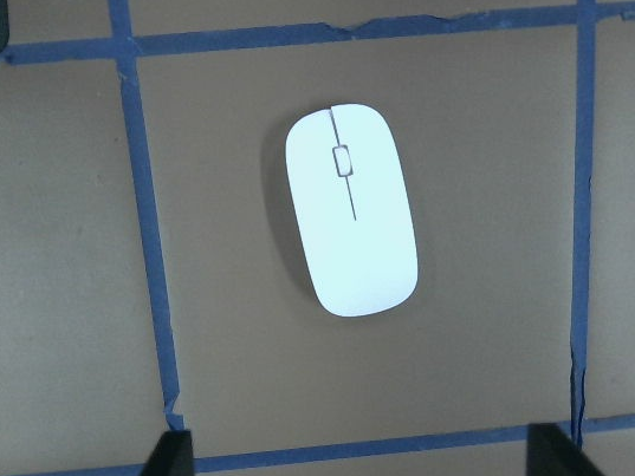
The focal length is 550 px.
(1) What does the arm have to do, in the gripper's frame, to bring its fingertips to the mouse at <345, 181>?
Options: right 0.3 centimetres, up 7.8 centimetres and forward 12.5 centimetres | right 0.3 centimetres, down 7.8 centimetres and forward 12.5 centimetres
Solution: right 0.3 centimetres, up 7.8 centimetres and forward 12.5 centimetres
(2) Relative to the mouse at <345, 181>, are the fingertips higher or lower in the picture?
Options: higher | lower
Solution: lower
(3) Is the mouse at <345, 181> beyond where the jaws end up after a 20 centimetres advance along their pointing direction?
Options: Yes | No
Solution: No
